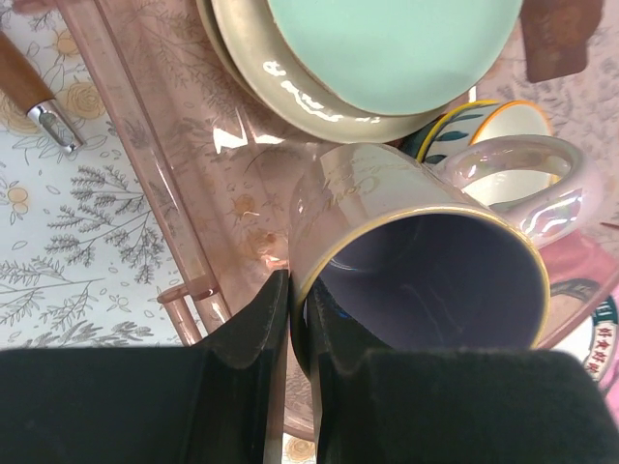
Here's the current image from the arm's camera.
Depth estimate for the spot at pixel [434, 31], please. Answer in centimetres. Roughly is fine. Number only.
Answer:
26
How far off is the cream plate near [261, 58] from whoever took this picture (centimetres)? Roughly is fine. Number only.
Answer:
25
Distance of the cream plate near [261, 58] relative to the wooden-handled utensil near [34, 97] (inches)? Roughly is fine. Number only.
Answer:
6
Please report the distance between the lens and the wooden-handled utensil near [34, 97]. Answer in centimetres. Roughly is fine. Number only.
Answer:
25
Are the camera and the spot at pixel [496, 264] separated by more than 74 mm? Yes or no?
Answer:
Yes
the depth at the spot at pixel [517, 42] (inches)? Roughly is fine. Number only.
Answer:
14
